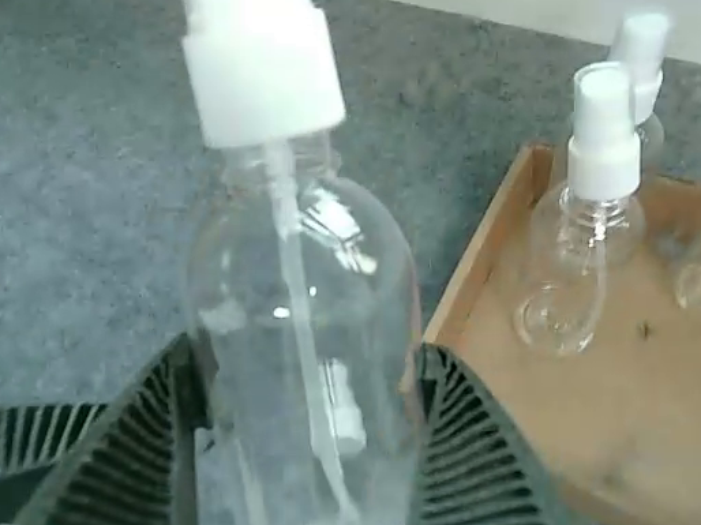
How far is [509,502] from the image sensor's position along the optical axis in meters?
0.086

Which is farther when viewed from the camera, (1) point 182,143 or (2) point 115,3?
(2) point 115,3

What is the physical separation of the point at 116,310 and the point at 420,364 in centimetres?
26.3

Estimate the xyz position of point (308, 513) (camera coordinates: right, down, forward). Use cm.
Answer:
(-0.9, 5.3, 13.3)

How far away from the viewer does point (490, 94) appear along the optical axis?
39.5 cm

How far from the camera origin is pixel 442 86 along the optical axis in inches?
15.94

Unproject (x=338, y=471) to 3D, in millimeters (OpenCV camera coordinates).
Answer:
(-2, 42, 126)

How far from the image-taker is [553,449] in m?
0.268

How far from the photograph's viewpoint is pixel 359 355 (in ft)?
0.363

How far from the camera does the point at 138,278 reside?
0.350 metres

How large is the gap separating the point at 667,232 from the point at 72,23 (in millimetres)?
475

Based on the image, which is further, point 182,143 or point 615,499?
point 182,143

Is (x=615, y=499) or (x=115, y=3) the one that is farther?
(x=115, y=3)

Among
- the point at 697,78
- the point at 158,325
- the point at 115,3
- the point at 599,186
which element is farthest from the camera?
the point at 115,3

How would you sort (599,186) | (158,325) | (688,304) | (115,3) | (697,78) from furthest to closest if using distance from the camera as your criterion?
1. (115,3)
2. (697,78)
3. (158,325)
4. (688,304)
5. (599,186)

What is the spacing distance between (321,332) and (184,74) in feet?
1.286

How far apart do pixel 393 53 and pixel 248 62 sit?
1.188 ft

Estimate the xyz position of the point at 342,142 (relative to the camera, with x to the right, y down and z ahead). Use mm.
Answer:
(-5, -76, 388)

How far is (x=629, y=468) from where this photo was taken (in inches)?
10.26

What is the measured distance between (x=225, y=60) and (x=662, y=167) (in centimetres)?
32.0

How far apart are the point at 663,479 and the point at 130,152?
355 millimetres

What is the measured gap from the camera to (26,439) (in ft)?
0.431

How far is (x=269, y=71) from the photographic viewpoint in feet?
0.298
